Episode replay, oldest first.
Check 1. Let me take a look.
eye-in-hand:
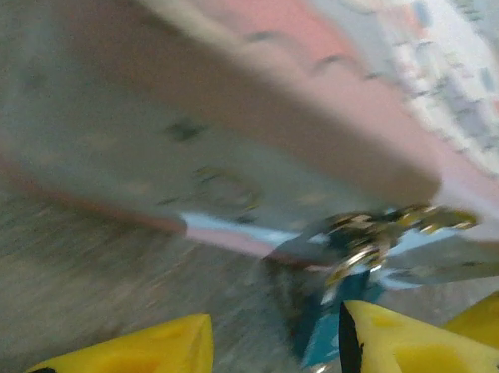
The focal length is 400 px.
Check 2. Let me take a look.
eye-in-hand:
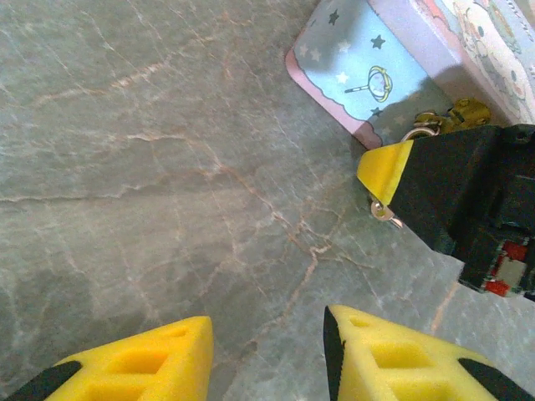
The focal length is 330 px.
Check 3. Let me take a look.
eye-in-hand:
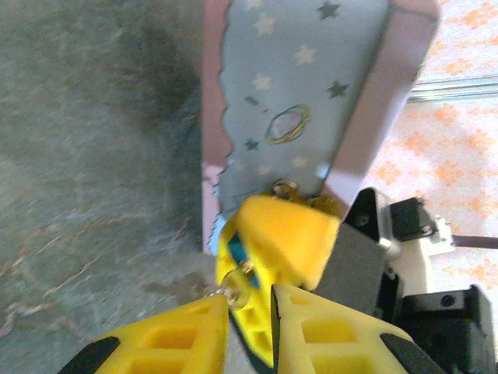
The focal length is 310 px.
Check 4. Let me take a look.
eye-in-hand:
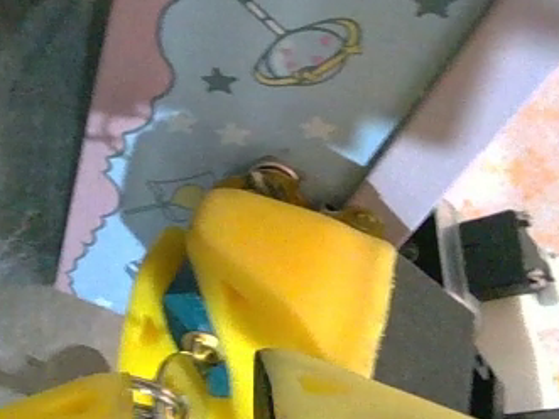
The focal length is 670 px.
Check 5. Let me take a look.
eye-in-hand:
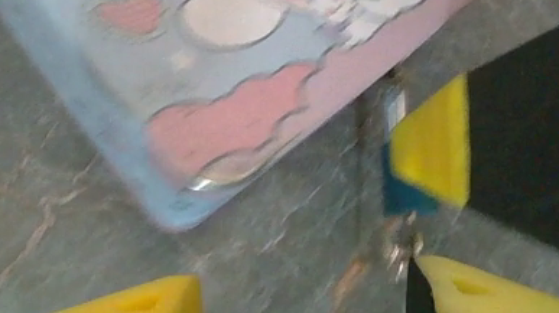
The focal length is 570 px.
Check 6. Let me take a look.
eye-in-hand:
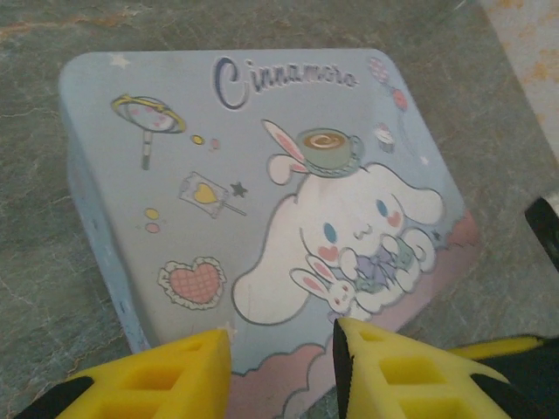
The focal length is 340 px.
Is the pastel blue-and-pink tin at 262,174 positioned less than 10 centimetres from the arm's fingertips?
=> yes
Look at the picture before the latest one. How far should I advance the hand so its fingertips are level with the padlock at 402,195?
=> roughly 7.7 centimetres
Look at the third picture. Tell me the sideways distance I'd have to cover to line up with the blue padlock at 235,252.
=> 0.5 centimetres left
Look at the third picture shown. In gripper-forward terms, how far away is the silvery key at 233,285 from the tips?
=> roughly 2.2 centimetres
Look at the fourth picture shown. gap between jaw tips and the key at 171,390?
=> roughly 2.7 centimetres
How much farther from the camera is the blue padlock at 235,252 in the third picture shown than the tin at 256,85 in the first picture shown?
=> 6.8 centimetres
